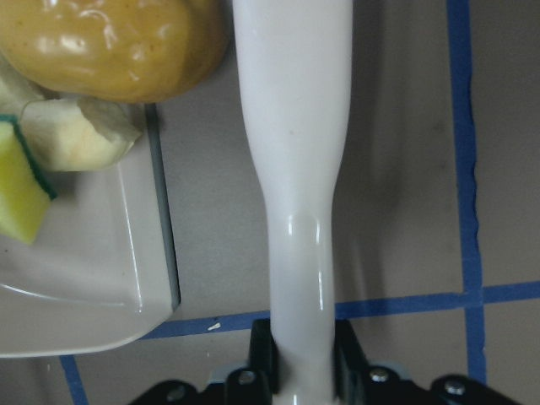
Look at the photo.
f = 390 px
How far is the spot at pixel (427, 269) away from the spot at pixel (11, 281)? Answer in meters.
around 0.238 m

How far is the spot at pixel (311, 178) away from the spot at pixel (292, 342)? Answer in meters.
around 0.058 m

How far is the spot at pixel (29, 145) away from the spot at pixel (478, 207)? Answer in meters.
around 0.215 m

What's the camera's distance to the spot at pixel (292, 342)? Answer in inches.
around 5.4 in

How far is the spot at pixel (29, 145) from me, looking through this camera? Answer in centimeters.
around 17.4 cm

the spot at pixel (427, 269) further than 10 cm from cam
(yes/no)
yes

